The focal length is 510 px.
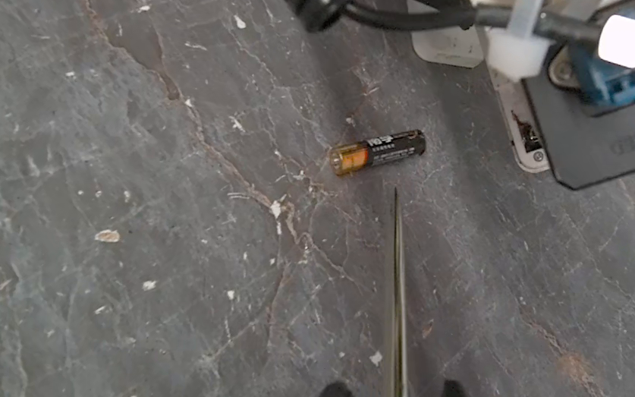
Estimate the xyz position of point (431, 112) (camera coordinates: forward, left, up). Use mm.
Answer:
(233, -54, 38)

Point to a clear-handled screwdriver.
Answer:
(397, 294)

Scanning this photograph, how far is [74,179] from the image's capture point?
17.5 cm

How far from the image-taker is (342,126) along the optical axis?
214mm

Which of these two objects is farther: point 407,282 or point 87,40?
point 407,282

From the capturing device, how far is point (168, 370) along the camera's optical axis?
0.174 m

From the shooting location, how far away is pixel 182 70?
0.194 m

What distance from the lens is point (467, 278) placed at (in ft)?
0.727

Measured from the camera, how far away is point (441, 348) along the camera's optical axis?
8.25 inches

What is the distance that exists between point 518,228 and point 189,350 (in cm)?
15.2

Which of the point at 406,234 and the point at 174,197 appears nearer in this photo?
the point at 174,197

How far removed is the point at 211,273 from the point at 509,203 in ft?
0.463

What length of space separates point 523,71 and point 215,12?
0.153 meters

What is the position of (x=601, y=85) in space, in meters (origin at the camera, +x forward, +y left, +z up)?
(0.085, -0.052, 0.019)

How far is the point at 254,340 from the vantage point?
0.604 feet

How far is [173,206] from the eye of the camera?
18.3 cm

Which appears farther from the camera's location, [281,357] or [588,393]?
[588,393]
